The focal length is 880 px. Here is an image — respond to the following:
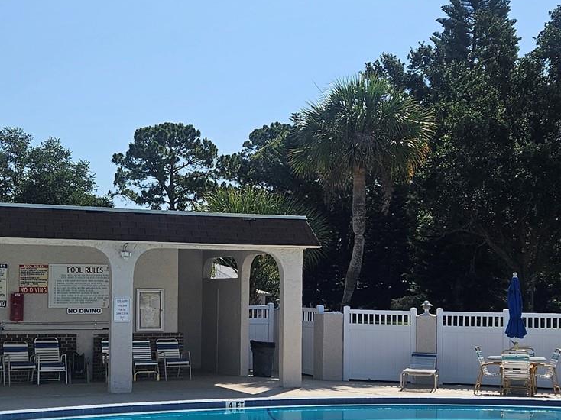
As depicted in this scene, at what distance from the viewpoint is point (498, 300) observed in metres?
34.1

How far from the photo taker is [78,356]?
63.2 feet

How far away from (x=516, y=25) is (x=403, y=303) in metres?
23.2

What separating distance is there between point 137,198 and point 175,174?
3085 mm

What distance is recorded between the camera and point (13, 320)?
18612 mm

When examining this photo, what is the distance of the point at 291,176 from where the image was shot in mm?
38850

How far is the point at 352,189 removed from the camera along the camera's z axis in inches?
1154

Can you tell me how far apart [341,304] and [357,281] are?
1761 mm

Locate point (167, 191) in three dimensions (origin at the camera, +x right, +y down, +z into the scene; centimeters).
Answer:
(-763, -124, 5958)

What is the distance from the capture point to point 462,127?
29.8 meters

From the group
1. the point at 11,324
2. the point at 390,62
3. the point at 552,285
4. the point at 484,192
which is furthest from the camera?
the point at 390,62

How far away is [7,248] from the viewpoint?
18538 mm

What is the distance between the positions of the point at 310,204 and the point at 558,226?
35.1 feet

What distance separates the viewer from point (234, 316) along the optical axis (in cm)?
2062

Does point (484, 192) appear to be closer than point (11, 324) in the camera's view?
No

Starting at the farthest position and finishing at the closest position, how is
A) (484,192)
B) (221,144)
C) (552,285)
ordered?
1. (221,144)
2. (552,285)
3. (484,192)

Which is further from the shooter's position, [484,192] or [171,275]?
[484,192]

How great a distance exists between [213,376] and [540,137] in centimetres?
1509

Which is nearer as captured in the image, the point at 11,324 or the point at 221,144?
the point at 11,324

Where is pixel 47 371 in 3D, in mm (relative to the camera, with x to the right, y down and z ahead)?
(-4859, 3373, 18122)

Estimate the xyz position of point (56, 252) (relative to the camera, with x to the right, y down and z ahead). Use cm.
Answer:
(-489, 93, 1906)

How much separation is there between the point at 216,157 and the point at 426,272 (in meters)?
27.4

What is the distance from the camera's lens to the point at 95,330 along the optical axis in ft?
63.8
